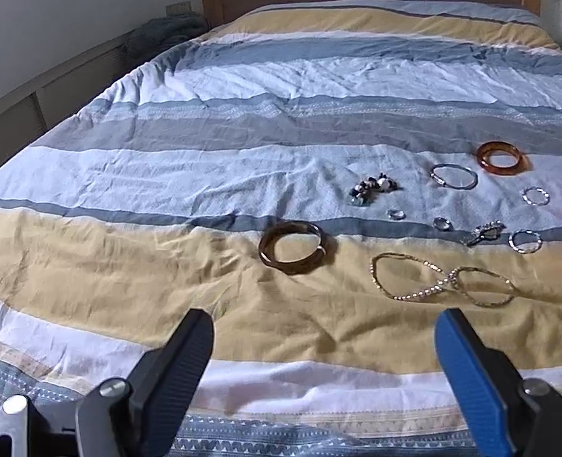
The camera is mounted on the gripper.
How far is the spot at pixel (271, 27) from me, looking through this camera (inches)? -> 55.0 in
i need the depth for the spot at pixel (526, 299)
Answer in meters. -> 0.295 m
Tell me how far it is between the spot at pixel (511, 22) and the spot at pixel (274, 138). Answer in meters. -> 1.385 m
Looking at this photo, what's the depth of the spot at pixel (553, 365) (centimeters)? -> 24.0 cm
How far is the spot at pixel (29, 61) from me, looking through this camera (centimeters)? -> 120.9 cm
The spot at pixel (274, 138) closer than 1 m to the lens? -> yes
